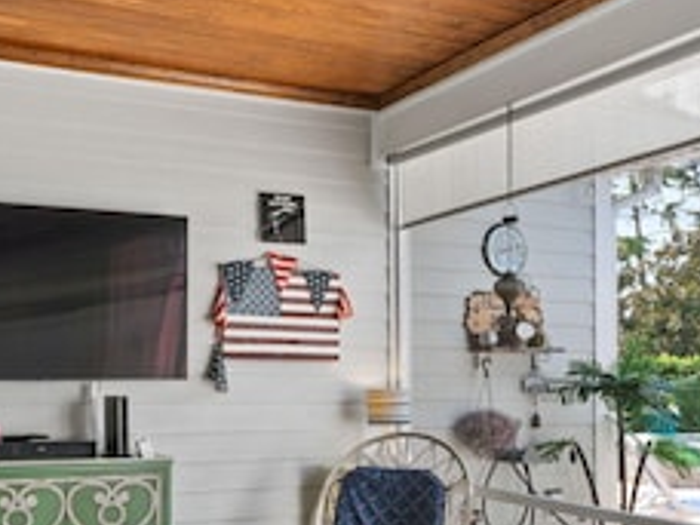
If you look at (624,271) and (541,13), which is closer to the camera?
(541,13)

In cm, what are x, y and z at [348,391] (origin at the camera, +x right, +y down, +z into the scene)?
(-4, 73, 499)

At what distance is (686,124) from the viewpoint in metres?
3.75

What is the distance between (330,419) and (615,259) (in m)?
2.28

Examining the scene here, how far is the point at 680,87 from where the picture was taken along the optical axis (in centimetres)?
378

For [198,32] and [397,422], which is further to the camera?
[397,422]

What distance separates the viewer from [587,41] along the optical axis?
401 cm

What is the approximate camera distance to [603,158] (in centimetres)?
404

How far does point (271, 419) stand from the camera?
4.71 m

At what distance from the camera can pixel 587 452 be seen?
19.0 ft

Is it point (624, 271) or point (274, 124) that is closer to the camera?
point (274, 124)

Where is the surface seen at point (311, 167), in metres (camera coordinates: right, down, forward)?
(-0.25, -0.52, 5.01)

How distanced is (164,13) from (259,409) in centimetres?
207

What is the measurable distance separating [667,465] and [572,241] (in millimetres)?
1447

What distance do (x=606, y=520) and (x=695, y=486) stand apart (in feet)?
6.20

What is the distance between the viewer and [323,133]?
5078 mm

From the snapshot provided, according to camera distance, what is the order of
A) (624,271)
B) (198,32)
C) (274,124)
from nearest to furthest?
(198,32) → (274,124) → (624,271)

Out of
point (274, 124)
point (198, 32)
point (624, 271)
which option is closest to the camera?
point (198, 32)

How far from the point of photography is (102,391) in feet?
13.8

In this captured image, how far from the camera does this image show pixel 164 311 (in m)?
4.39

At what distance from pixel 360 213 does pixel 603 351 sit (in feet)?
6.20

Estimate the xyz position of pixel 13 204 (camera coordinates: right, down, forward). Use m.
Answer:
(-1.61, -0.28, 4.02)

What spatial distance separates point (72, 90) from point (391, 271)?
2.05 metres
